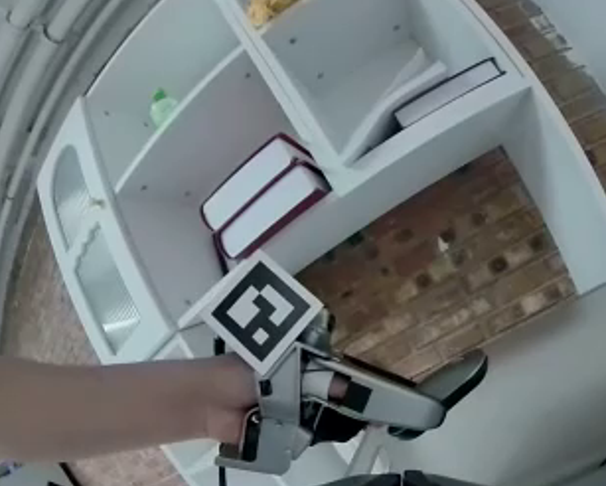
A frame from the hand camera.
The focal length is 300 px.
Input: quick q: the point at <512, 218> farther from cam than the point at <293, 240>?
Output: yep
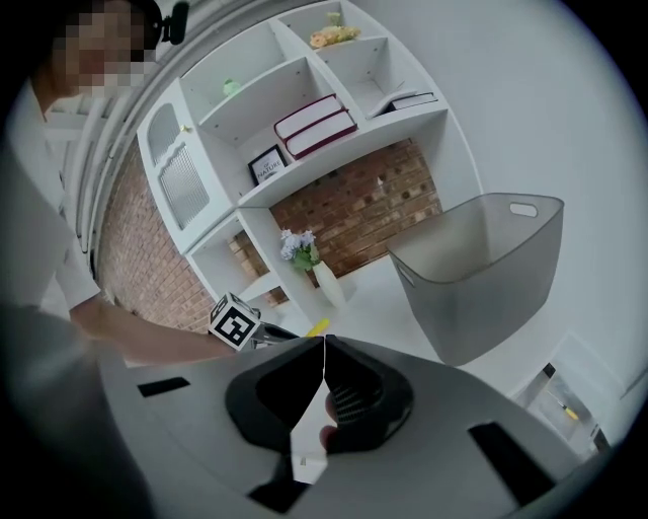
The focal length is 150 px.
Input: quick q: the point at <371, 366> farther from cam than the point at <273, 315>?
Output: nope
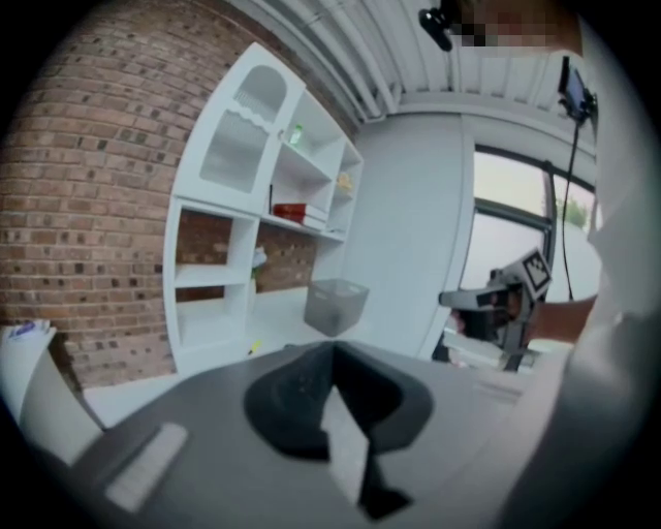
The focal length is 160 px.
Input: quick q: the point at <243, 224> farther from cam than the point at <221, 207>?
Output: yep
